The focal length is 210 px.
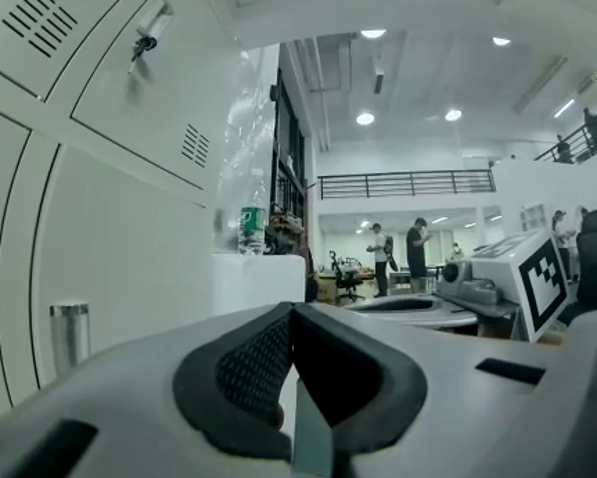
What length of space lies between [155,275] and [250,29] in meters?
1.498

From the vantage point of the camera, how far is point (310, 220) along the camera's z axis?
5063 millimetres

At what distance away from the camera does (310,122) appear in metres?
4.803

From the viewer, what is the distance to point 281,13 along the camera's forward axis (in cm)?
78.2

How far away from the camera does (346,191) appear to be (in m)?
5.600

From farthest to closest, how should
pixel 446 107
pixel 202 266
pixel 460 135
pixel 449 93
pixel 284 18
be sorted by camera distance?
pixel 460 135
pixel 446 107
pixel 449 93
pixel 284 18
pixel 202 266

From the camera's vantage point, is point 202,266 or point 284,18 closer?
point 202,266

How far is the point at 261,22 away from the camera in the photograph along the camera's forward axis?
845 millimetres

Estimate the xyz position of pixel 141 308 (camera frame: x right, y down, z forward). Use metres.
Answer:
(-0.196, 0.096, 0.230)

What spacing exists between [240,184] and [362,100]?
517.4cm

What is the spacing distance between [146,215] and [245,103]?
1.770 ft

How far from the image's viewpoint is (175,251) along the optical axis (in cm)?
29.2

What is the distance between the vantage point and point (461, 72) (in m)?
3.078

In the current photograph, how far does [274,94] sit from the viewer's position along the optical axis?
1.946 meters

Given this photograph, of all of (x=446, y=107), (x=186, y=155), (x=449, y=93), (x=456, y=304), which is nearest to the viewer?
(x=456, y=304)

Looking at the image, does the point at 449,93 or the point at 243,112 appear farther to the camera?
the point at 449,93

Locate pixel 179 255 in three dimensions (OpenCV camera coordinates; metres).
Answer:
(-0.184, 0.031, 0.302)

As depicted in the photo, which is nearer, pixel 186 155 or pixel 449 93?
pixel 186 155

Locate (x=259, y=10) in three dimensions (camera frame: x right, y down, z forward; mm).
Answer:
(-231, -1373, 800)

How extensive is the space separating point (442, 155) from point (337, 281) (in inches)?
183.22

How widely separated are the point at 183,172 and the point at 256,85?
1.930ft

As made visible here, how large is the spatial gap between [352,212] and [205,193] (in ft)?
17.626

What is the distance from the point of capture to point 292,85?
3548mm
